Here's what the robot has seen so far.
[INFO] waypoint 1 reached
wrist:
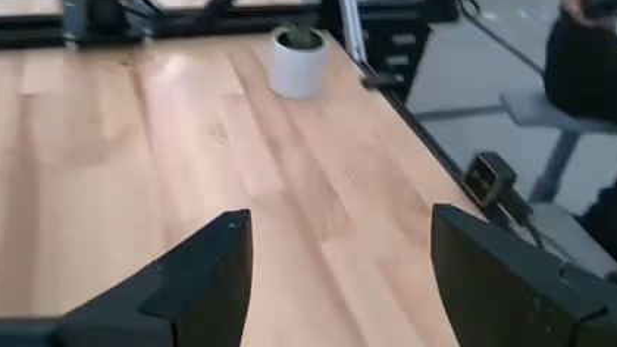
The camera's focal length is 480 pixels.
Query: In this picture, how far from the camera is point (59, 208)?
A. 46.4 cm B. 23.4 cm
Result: A.
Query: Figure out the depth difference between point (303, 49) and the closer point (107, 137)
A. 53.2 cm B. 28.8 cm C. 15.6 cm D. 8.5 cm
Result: D.
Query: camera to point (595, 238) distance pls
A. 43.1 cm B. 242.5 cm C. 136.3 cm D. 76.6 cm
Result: D.
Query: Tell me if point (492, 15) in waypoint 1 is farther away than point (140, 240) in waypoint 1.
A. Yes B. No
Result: A.
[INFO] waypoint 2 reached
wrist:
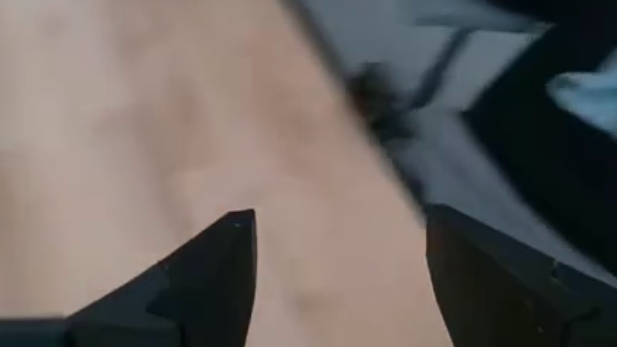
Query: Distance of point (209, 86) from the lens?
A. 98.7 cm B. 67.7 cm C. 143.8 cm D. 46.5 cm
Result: D.
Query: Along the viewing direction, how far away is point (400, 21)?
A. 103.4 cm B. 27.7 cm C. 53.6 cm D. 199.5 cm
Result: D.
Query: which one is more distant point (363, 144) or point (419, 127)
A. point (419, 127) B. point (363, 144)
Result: A.
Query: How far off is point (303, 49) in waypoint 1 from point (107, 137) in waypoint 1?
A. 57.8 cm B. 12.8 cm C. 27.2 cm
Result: C.
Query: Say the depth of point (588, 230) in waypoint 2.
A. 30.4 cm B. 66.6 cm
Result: B.
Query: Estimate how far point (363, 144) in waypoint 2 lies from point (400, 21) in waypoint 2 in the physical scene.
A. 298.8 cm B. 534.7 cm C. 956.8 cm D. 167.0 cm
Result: D.
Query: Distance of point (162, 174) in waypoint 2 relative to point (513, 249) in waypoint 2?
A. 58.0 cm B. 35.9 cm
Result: B.
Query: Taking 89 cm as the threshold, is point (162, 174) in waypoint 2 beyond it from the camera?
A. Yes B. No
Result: B.
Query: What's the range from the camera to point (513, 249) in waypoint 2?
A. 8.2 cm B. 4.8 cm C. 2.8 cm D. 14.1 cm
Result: A.
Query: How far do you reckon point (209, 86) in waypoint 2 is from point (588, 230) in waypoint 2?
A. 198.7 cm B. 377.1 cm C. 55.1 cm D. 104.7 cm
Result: C.
